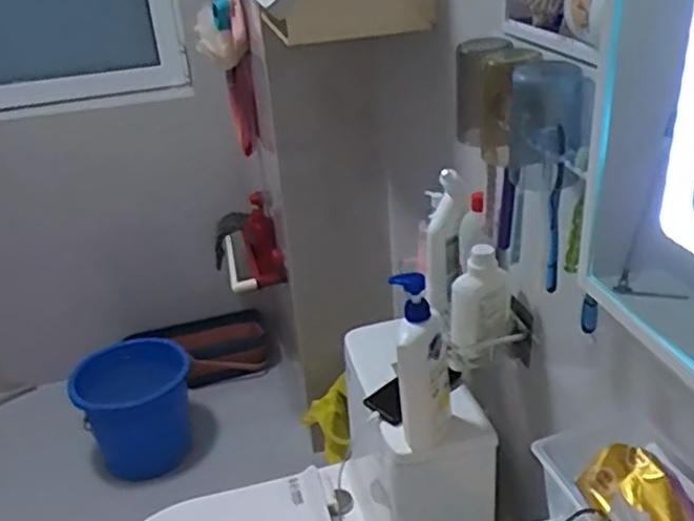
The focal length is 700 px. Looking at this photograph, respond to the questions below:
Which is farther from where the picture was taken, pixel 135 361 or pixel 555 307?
pixel 135 361

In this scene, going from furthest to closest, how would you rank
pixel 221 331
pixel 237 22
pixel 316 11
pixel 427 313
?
pixel 221 331 > pixel 237 22 > pixel 316 11 > pixel 427 313

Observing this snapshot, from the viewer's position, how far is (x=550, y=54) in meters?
0.715

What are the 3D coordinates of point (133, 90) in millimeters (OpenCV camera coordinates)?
(-638, -508, 2118)

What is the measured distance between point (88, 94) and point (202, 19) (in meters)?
0.468

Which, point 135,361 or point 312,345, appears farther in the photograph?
point 312,345

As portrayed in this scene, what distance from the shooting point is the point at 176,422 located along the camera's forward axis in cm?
210.7

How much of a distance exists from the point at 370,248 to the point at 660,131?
1.204m

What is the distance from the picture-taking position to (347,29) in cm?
116.9

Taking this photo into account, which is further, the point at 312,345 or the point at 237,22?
the point at 312,345

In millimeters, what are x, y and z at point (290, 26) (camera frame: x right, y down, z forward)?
(-92, -378, 1139)

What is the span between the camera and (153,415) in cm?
210.7

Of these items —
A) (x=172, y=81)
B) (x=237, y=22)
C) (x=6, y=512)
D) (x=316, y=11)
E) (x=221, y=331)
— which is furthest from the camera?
(x=221, y=331)

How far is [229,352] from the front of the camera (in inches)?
92.48

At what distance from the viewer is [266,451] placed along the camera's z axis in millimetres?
2239

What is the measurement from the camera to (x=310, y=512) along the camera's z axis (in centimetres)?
137.4

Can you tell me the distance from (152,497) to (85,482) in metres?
0.189

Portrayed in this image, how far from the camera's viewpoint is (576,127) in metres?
0.679

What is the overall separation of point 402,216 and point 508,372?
0.867 meters

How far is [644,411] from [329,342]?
150.8 centimetres

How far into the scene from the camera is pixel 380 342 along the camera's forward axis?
135.5cm

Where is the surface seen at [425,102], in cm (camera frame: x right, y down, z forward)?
(21.4, -43.0, 190.4)

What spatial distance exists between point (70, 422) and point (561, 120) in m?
1.832
